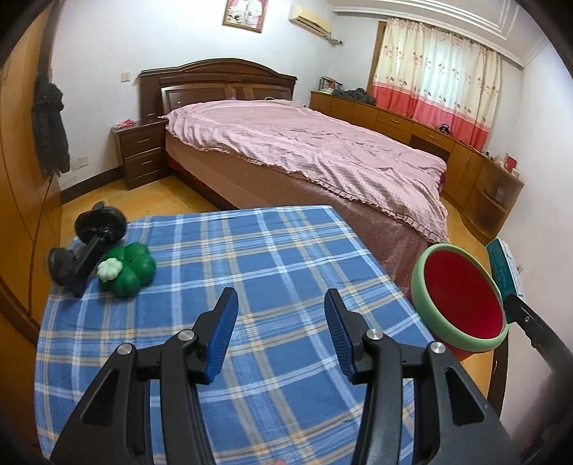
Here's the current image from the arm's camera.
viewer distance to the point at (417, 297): 30.1cm.
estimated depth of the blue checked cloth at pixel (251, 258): 33.1cm.
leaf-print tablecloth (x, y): Not found.
